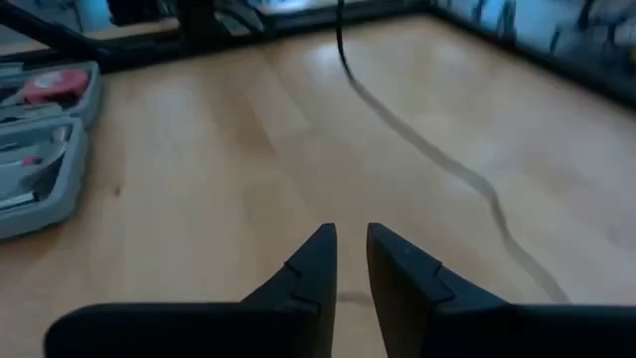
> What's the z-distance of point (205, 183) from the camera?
26.8 centimetres.
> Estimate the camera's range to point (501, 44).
43.7 centimetres.
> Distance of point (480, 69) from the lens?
40.3 centimetres.
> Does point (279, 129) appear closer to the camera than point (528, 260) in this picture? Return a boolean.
False
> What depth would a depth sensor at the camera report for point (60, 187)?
23.3 centimetres.
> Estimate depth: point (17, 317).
19.1 centimetres.
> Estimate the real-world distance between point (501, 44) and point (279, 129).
33.7 centimetres.
